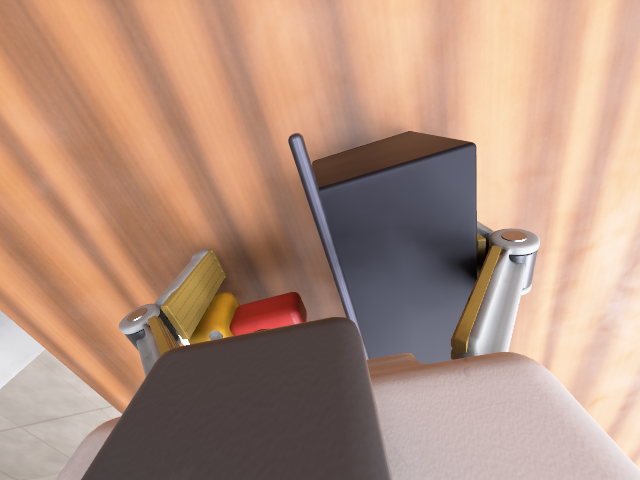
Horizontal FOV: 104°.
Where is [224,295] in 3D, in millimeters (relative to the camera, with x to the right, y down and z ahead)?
(-62, 36, 163)

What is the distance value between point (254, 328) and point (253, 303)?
0.018 m

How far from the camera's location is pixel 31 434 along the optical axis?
1675 millimetres

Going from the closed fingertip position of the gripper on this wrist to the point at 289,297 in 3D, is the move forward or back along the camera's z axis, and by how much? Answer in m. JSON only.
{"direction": "back", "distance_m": 0.019}

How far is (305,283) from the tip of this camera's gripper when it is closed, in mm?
38

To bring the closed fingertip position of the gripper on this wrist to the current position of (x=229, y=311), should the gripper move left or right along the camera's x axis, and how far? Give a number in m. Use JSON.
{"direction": "left", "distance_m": 0.055}

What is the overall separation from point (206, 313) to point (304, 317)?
59 mm

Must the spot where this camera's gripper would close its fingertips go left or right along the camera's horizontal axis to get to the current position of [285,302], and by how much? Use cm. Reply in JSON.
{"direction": "left", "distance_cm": 1.9}

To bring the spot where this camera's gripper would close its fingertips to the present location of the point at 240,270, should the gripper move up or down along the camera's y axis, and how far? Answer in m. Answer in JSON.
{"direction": "down", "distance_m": 0.022}

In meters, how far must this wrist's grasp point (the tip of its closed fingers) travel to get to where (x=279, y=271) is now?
0.038

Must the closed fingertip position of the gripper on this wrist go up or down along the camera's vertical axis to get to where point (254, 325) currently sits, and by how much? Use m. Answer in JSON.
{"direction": "down", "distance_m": 0.050}

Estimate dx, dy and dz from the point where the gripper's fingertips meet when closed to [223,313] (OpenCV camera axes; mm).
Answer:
(-57, 44, -22)

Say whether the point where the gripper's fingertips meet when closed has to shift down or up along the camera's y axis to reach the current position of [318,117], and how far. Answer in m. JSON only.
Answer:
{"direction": "up", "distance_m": 0.068}

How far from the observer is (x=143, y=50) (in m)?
0.123

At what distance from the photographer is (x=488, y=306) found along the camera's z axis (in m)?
0.078

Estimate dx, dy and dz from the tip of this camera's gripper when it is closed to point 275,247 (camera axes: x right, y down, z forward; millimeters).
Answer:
(-30, 5, 2)

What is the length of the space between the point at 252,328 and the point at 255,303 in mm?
17

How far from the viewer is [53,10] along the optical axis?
11.5 centimetres

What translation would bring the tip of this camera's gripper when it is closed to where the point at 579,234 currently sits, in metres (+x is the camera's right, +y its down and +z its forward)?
(0.186, -0.004, 0.004)

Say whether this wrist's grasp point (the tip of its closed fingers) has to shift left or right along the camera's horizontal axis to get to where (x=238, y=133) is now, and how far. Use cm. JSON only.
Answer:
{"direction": "left", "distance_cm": 4.5}
